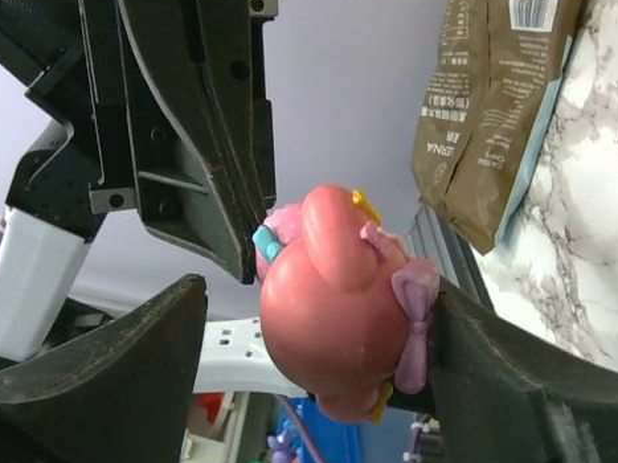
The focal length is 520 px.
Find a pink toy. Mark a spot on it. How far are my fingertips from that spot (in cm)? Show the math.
Where the fingertips would meet: at (311, 285), depth ≈ 14.9 cm
Pink toy: at (346, 316), depth ≈ 10.9 cm
Ahead = object depth - fingertip depth = 10.9 - 14.9 = -4.0 cm
Right of the fingertips ≈ 0.9 cm
Down from the fingertips ≈ 0.1 cm
Straight-line distance = sqrt(ahead^2 + right^2 + down^2) = sqrt((-4.0)^2 + 0.9^2 + 0.1^2) = 4.1 cm
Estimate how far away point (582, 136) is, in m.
0.37
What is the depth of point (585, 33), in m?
0.40
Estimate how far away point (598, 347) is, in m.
0.30
